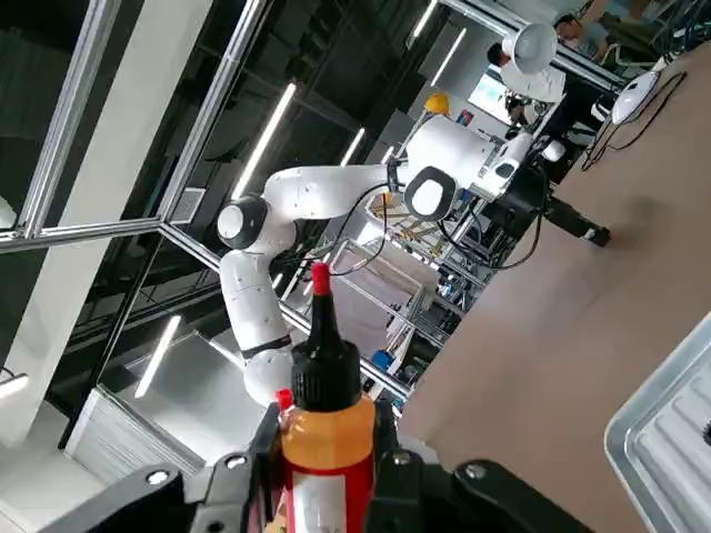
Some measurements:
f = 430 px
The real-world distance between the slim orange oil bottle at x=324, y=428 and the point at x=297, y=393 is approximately 13 mm.
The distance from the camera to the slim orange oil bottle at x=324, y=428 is 123 mm.
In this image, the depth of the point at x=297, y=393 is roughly 129 mm.
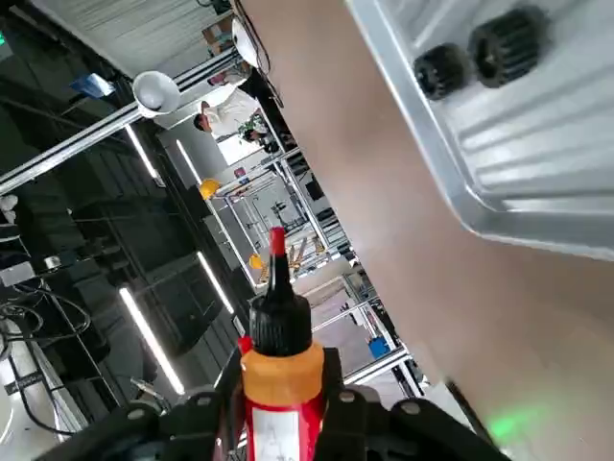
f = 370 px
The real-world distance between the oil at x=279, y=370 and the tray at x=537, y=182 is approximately 127 mm.
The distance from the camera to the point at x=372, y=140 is 365 mm.
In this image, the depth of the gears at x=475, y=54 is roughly 131 mm.
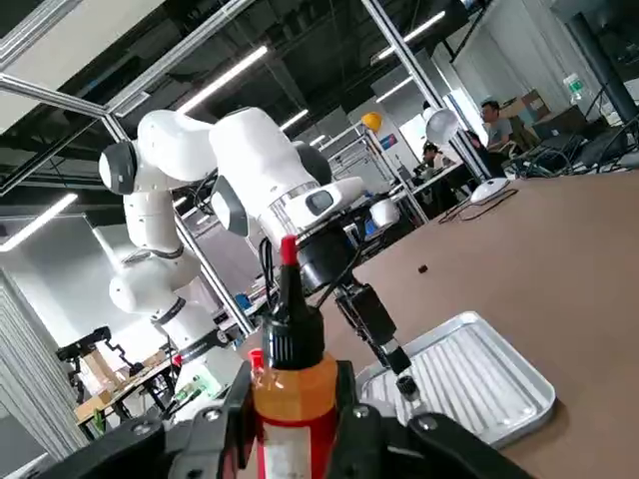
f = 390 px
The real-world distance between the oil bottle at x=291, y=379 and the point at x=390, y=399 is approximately 386 mm.
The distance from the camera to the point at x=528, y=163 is 1155 mm.
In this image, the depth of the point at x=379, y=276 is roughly 1152 mm.
